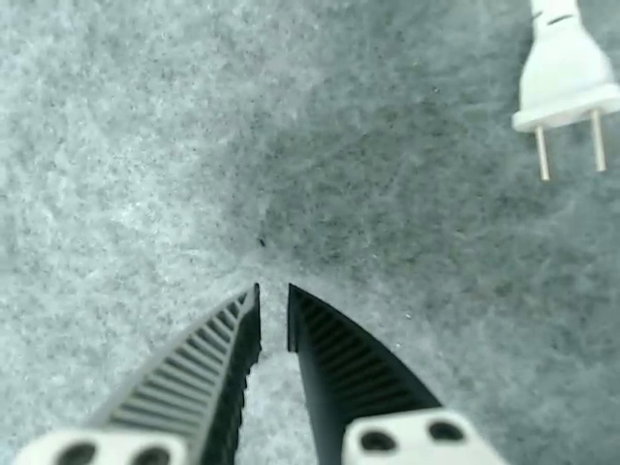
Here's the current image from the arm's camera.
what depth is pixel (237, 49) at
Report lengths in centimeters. 11.5
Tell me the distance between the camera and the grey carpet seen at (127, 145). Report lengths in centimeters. 12.5
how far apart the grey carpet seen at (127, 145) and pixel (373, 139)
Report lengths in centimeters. 6.8
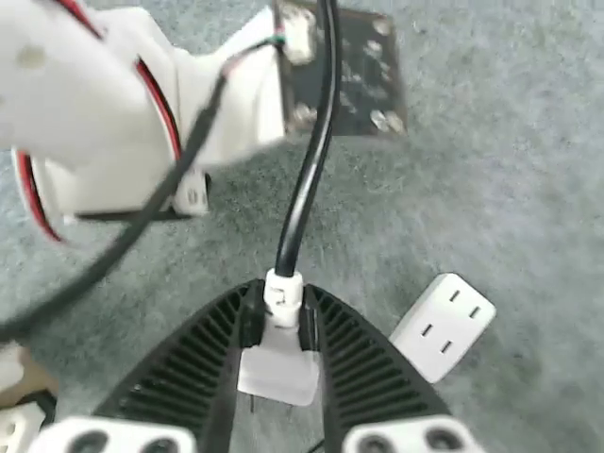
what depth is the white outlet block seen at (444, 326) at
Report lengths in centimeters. 22.8
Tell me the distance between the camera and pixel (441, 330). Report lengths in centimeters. 22.7
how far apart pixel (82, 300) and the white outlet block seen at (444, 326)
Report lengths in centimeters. 19.3
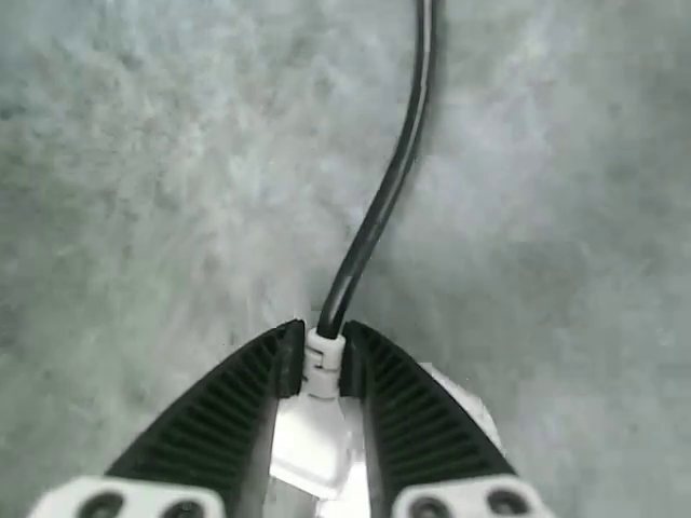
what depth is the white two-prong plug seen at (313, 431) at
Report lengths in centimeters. 13.1
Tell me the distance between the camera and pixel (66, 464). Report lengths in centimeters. 16.3
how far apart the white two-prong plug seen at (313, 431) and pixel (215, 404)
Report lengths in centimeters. 4.4
